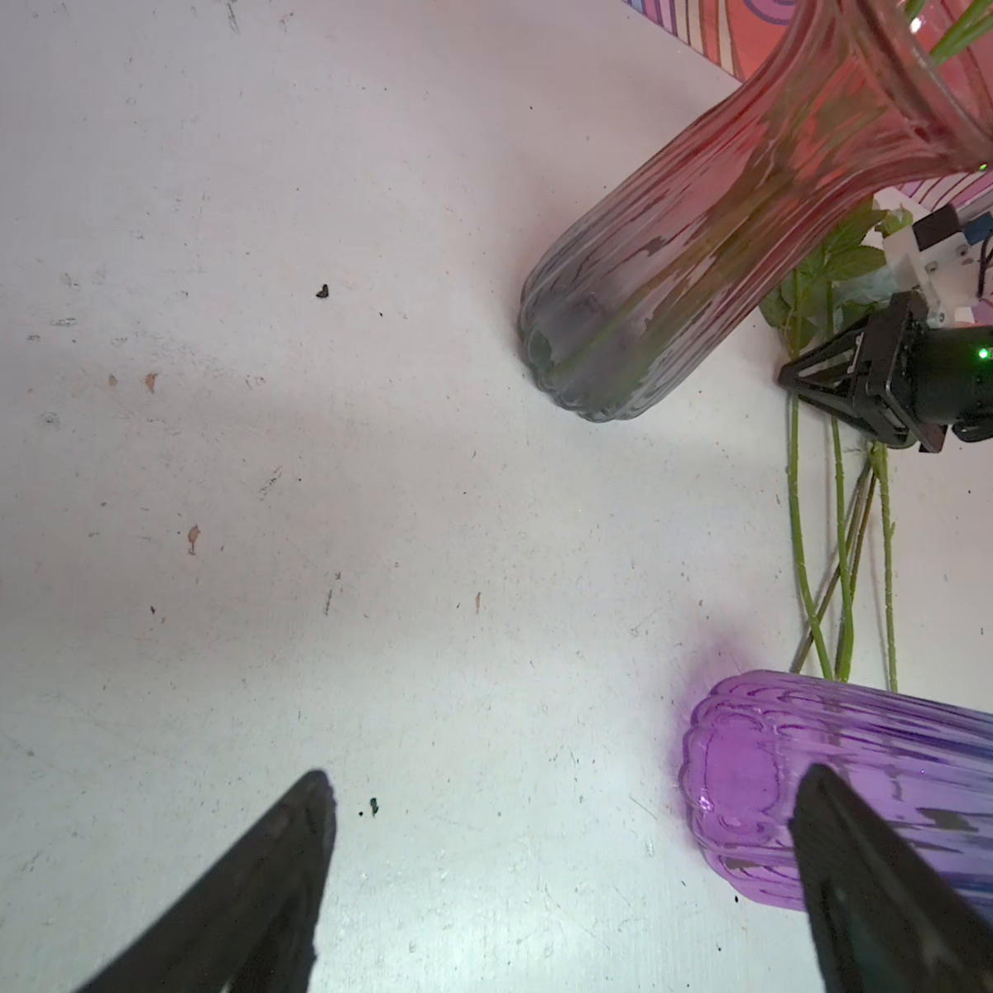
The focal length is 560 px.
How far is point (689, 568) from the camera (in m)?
0.35
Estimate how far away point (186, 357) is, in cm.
23.6
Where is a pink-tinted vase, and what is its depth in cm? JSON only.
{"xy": [850, 118], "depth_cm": 17.4}
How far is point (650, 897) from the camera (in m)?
0.28
